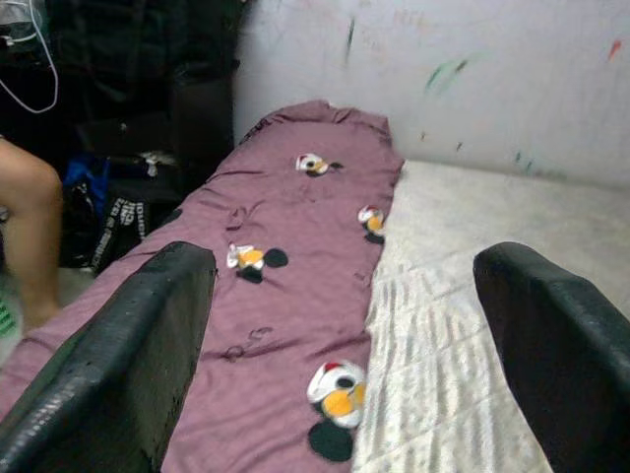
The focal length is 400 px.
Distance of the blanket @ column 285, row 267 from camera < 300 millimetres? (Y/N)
N
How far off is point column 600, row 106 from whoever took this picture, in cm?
111 centimetres
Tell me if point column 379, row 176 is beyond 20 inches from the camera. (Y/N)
Y
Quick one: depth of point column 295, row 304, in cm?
63 centimetres
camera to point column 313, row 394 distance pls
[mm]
493 millimetres
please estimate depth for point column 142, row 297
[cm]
7 centimetres
